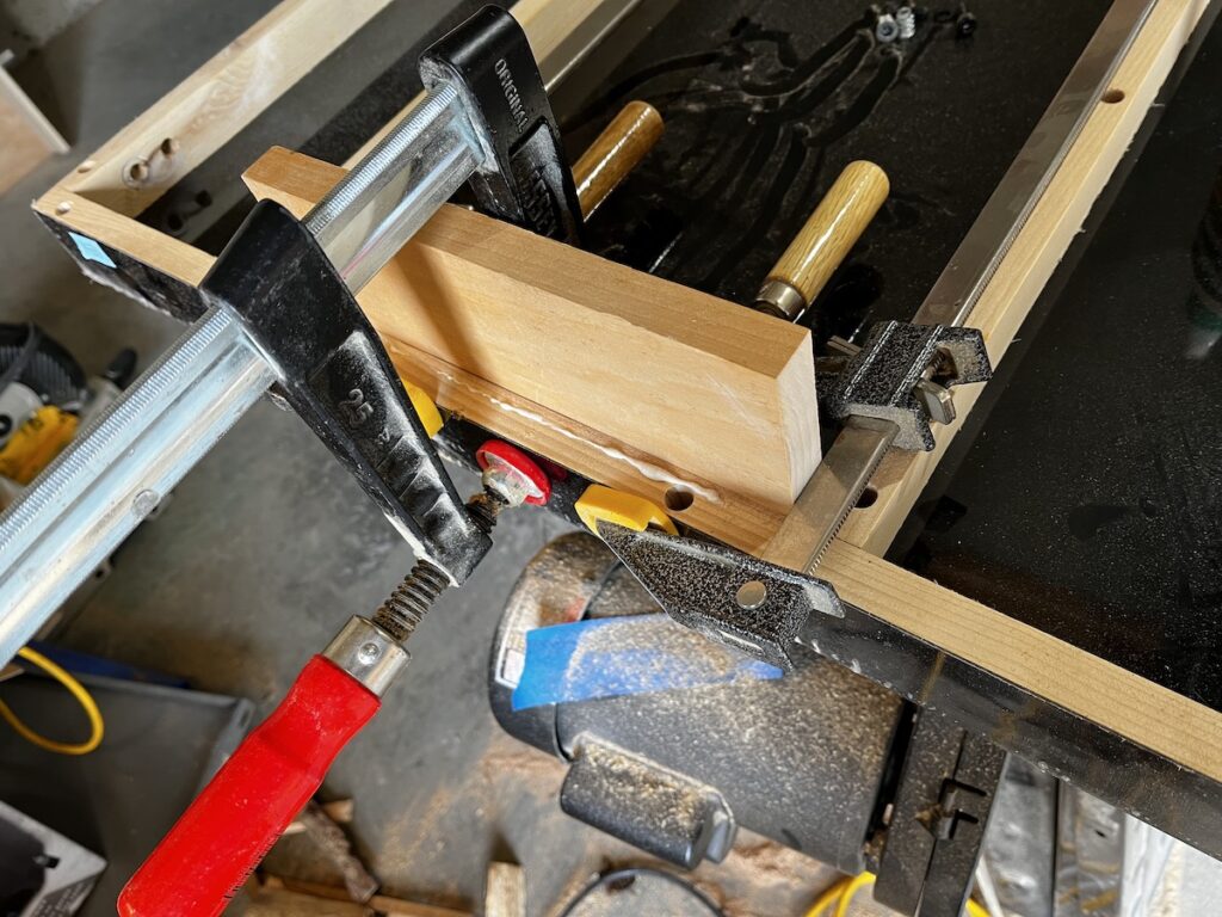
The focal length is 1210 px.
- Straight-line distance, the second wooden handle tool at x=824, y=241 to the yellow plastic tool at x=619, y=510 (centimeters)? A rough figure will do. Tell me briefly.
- Straight line: 15 cm.
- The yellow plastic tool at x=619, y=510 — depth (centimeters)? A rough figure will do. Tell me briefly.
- Depth: 51 cm.
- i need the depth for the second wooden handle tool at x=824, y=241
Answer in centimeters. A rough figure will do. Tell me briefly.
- Its depth is about 54 cm.
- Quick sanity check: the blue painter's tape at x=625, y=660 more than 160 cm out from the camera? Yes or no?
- no
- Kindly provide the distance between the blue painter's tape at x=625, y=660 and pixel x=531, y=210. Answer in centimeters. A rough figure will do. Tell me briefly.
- It comes to 26 cm.
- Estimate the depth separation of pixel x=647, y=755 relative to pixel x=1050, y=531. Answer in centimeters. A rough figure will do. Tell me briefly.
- Estimated 14 cm.
